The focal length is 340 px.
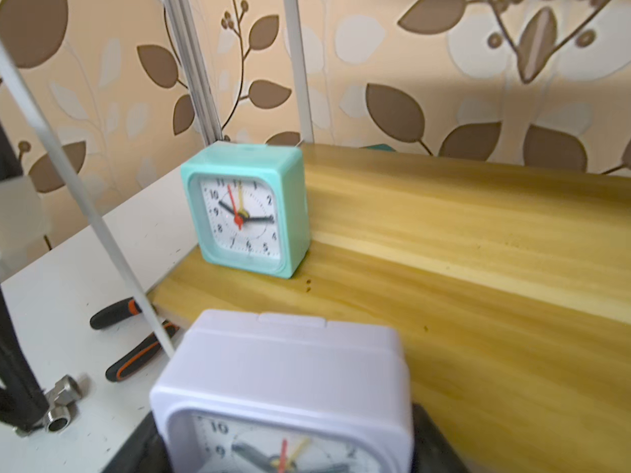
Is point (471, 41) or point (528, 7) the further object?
point (471, 41)

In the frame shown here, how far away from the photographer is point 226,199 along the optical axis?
0.583 feet

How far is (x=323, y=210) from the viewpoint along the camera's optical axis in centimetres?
23.7

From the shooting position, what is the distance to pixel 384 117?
0.576 meters

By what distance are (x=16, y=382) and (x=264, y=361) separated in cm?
16.2

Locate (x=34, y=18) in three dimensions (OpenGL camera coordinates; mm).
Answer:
(-423, 305, -464)

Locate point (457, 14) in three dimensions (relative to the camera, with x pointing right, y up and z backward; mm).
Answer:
(176, 262, -455)

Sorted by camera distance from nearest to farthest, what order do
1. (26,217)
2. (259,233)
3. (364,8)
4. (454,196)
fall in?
(26,217), (259,233), (454,196), (364,8)

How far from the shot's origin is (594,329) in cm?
15.6

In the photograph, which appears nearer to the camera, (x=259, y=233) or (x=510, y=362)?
(x=510, y=362)

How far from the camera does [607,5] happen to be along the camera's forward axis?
1.290ft

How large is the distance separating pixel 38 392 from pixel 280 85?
592mm

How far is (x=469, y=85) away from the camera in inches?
19.40

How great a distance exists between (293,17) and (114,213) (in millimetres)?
489

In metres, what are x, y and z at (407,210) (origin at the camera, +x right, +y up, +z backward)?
(0.058, 0.015, -0.228)

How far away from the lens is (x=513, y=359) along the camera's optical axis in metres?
0.148

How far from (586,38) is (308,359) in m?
0.505

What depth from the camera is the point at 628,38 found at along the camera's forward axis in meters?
0.400

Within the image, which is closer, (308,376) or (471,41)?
(308,376)

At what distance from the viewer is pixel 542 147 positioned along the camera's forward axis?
49.5cm

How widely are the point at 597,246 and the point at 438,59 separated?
1.253 ft

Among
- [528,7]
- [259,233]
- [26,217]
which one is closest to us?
[26,217]

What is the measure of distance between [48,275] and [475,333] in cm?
55.7
